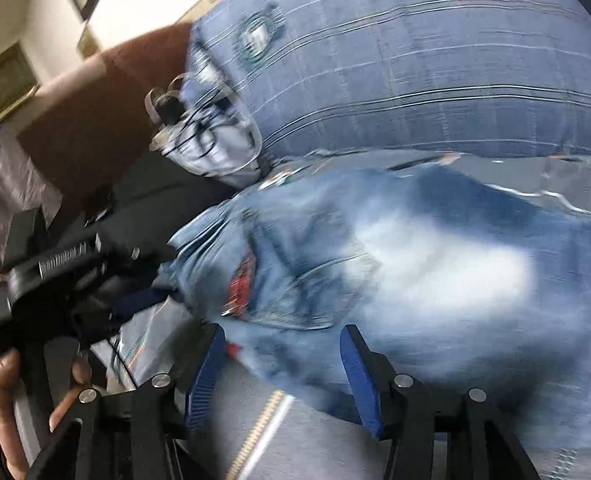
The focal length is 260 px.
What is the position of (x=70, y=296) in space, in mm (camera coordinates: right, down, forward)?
(-150, 35, 126)

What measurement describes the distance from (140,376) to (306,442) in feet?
0.798

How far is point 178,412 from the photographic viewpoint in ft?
0.196

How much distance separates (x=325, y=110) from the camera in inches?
17.17

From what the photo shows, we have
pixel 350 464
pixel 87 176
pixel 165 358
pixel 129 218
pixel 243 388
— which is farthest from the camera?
pixel 87 176

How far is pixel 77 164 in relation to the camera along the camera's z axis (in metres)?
0.468

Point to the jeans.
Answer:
[415, 265]

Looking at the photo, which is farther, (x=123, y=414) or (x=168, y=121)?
(x=168, y=121)

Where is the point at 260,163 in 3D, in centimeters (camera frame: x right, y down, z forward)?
(-7.4, -16.6, 55.2)

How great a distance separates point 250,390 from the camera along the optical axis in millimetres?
207

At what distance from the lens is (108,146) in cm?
52.7

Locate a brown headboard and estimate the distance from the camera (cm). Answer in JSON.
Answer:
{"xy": [106, 115], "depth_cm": 51.0}

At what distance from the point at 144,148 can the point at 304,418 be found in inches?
28.21

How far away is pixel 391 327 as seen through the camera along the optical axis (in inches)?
7.27

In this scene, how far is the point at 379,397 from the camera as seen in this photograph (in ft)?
0.222

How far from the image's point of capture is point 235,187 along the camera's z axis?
51.2 cm

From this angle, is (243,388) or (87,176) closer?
(243,388)

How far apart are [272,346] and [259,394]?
0.166 feet

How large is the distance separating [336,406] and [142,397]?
145 millimetres
